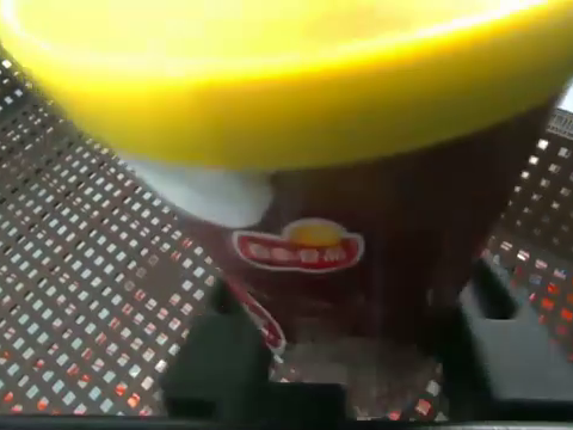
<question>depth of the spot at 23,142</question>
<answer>approximately 34.0 cm</answer>
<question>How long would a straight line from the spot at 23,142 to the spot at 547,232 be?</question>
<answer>approximately 40.0 cm</answer>
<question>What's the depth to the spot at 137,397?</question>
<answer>approximately 22.7 cm</answer>
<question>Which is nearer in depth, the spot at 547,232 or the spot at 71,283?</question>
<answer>the spot at 547,232</answer>
